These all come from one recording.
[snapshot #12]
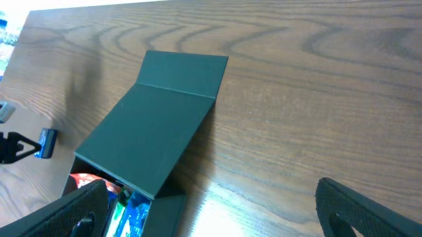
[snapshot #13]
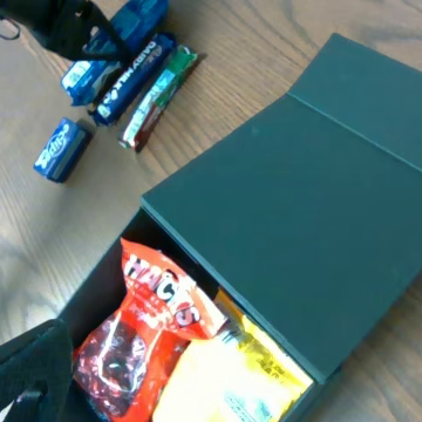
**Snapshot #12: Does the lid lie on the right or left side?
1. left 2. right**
1. left

